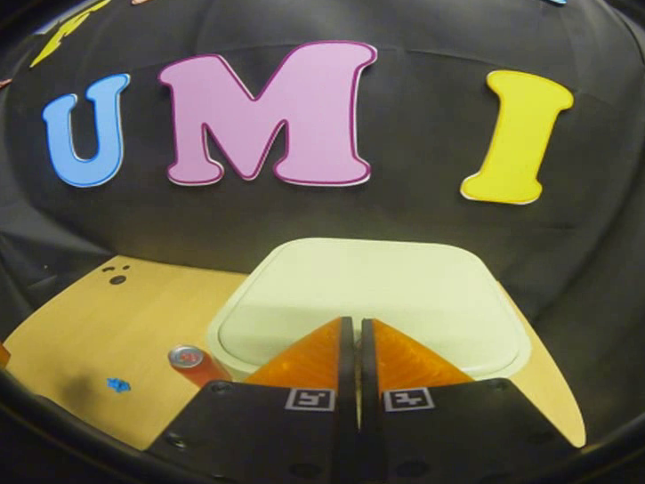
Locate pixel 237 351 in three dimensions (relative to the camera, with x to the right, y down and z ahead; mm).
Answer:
(-53, 77, 156)

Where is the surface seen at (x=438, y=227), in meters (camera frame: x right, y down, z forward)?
(0.220, -0.030, 0.503)

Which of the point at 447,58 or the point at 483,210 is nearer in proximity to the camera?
the point at 447,58

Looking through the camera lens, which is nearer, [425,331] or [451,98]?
[425,331]

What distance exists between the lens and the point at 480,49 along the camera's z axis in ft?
0.886

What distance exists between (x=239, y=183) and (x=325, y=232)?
0.628 ft

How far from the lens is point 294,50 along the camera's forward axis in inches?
12.26

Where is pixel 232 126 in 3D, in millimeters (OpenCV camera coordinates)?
(-149, -204, 398)

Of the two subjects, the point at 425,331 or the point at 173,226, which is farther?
the point at 173,226

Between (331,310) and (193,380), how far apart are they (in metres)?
0.277

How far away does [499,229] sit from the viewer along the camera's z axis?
0.495m

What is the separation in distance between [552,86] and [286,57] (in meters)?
0.438

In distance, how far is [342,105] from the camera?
0.364m

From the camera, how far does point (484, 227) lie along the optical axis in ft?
1.620

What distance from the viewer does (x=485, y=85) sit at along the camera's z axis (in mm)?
309

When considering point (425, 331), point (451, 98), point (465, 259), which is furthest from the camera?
point (451, 98)

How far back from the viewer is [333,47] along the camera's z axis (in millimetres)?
304

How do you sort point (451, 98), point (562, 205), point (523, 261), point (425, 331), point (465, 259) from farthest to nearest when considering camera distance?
point (523, 261) > point (562, 205) > point (451, 98) > point (465, 259) > point (425, 331)

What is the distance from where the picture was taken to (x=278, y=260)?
267mm

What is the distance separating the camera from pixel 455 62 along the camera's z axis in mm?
295

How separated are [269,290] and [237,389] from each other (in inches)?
5.63

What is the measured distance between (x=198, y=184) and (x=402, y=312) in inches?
17.57

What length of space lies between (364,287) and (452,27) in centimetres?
42.1
